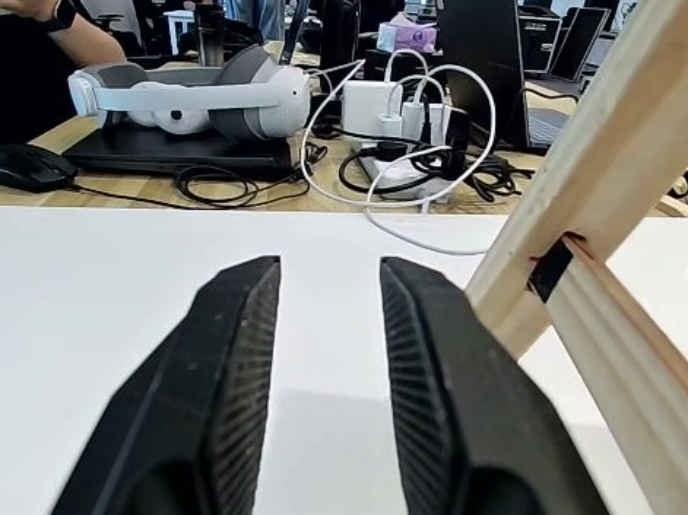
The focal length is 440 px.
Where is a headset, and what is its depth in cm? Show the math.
Pixel: (254, 99)
Opposite edges: (80, 115), (309, 86)
Apparent size = sqrt((309 - 80)^2 + (115 - 86)^2) = 231 px
Actual size: about 29.4 cm
Distance from the camera = focal length * actual size / apparent size = 440 * 29.4 / 231 = 56.0 cm
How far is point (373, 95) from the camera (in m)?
0.579
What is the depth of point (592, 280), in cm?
12.8
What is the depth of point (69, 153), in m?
0.529
